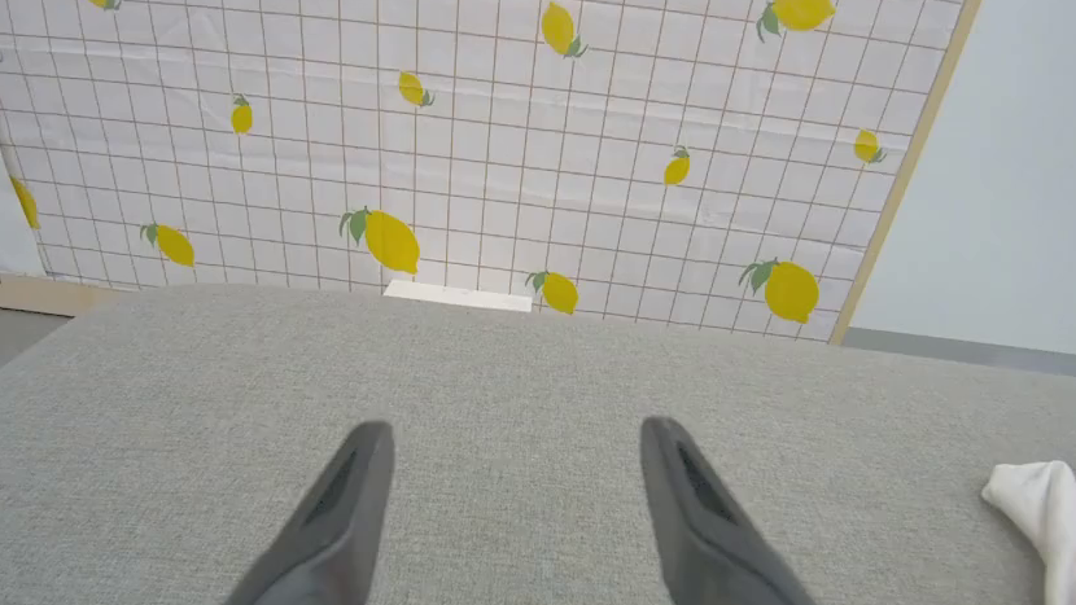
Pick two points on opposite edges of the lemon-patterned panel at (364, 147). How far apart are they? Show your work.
Real span: about 124.9 cm
Opposite edges: (1, 147), (918, 147)
Span in pixels = 918 - 1 = 917 px
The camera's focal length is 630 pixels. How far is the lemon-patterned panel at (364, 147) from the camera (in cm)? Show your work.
Distance = focal length * real span / span in pixels = 630 * 124.9 / 917 = 85.8 cm
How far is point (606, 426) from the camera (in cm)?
31.1
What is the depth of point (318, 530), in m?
0.083
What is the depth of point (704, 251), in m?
0.887
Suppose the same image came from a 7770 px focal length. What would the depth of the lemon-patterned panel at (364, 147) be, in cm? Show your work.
Distance = focal length * real span / span in pixels = 7770 * 124.9 / 917 = 1058.3 cm
